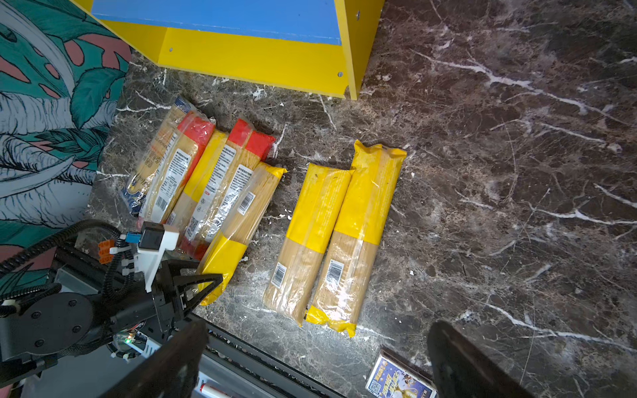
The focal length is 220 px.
For the small purple-blue card box near (399, 382), what's the left/right correction for the gripper in centimeters?
=> Should be 13.3 centimeters right.
how far do I still have to push forward to be even with the small purple-blue card box near (399, 382)
(Unit: centimeters)
=> The small purple-blue card box near (399, 382) is 13.8 centimeters ahead.
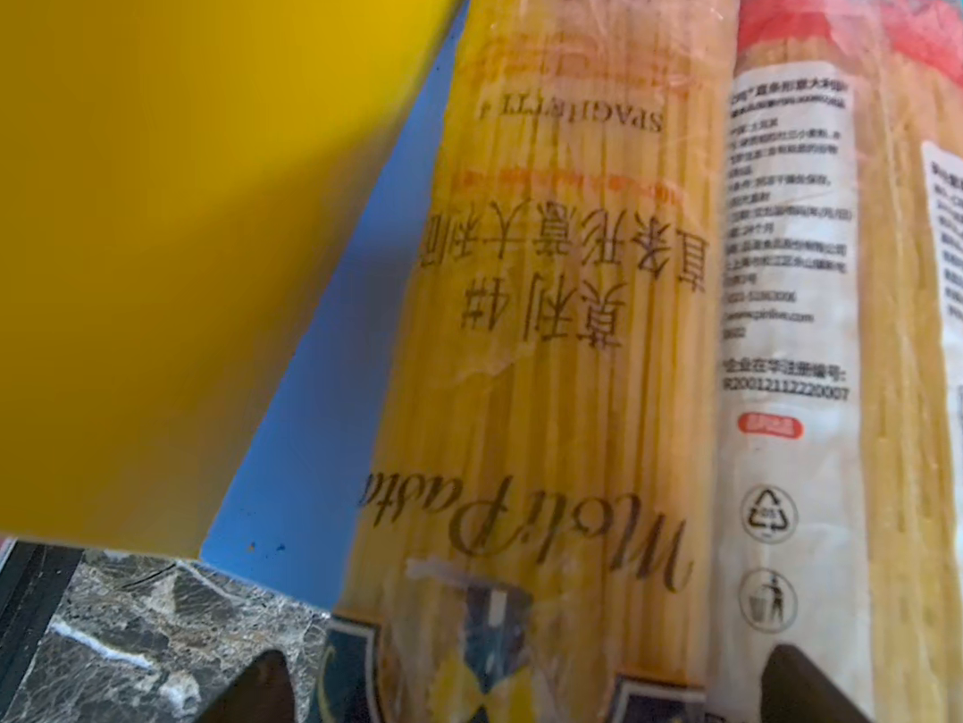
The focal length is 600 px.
For the red-ended packet near (873, 281), what's the left/right correction for the gripper in centimeters?
=> Should be 7.8 centimeters right.
how far do I still have to push forward to be even with the red-ended packet near (873, 281)
(Unit: centimeters)
=> The red-ended packet near (873, 281) is 6.3 centimeters ahead.
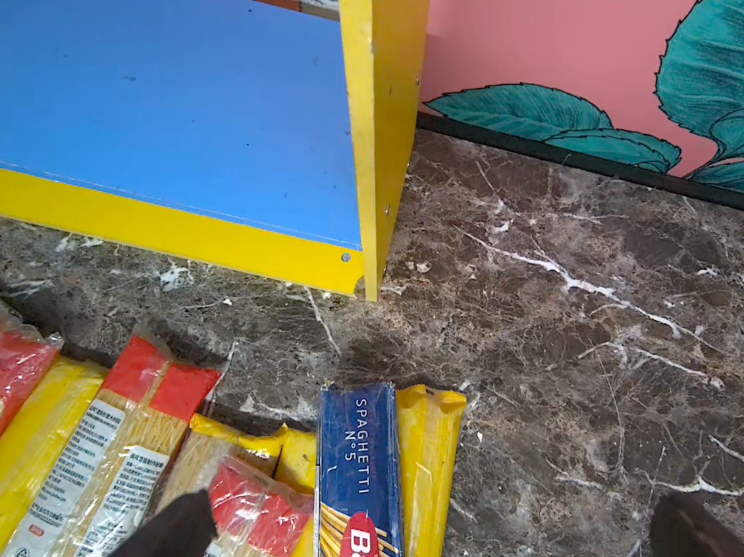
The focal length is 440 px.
For the blue Barilla near (361, 506), what's the left/right correction for the gripper in centimeters?
=> Should be 5.6 centimeters left.
how far do I still have to push forward to be even with the blue Barilla near (361, 506)
(Unit: centimeters)
=> The blue Barilla near (361, 506) is 17.3 centimeters ahead.
